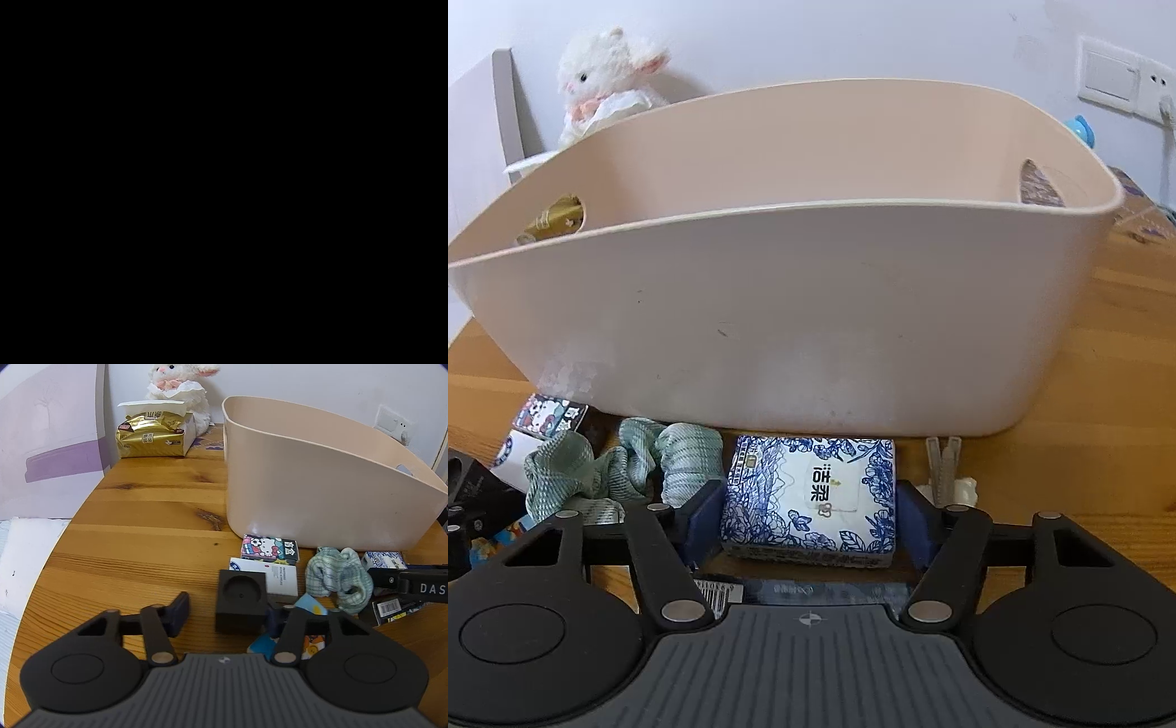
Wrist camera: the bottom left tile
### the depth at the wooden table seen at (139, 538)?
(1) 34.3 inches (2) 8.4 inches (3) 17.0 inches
(2) 8.4 inches

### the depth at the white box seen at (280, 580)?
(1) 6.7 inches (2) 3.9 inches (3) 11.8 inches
(1) 6.7 inches

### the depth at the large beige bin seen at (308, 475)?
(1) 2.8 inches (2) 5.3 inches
(2) 5.3 inches

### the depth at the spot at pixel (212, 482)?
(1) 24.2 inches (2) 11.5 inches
(2) 11.5 inches

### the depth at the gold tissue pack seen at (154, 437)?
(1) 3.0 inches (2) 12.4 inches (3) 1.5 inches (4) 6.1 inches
(2) 12.4 inches

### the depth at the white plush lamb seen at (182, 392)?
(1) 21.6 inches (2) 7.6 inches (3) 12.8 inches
(3) 12.8 inches

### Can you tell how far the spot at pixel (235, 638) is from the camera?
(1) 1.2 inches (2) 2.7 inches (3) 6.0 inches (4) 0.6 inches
(3) 6.0 inches

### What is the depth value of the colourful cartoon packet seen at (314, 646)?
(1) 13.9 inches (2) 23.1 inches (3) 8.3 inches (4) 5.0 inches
(4) 5.0 inches

